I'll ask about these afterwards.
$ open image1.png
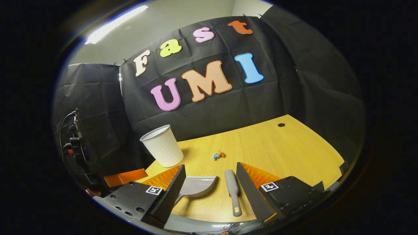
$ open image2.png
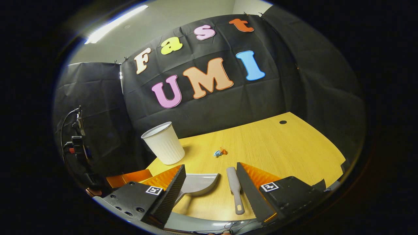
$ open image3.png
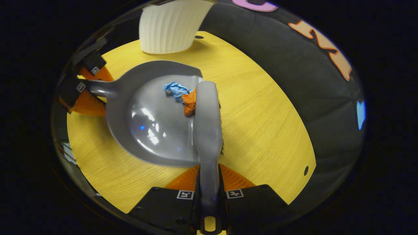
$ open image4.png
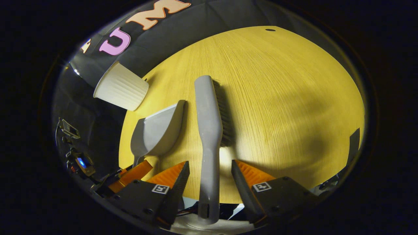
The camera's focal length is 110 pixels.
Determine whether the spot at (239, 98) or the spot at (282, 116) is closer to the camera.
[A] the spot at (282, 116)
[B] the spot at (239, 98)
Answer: [A] the spot at (282, 116)
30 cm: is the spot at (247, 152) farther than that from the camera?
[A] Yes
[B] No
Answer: [B] No
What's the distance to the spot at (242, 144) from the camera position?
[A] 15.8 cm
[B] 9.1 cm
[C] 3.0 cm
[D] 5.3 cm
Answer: [A] 15.8 cm
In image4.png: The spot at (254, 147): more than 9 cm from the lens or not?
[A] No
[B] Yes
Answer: [B] Yes
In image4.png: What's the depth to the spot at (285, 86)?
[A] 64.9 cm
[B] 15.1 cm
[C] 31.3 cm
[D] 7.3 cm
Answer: [B] 15.1 cm
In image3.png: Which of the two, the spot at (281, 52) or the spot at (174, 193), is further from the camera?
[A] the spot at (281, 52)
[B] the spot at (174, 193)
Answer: [A] the spot at (281, 52)
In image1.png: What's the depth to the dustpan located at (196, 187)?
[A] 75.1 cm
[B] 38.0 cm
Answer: [B] 38.0 cm
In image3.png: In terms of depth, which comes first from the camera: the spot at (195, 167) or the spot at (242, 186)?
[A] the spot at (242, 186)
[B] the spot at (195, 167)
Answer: [A] the spot at (242, 186)
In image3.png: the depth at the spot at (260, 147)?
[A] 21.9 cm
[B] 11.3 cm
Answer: [A] 21.9 cm
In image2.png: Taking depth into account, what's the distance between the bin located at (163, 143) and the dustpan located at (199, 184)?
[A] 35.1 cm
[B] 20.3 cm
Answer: [A] 35.1 cm
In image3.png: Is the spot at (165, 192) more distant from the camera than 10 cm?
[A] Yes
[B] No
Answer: [B] No
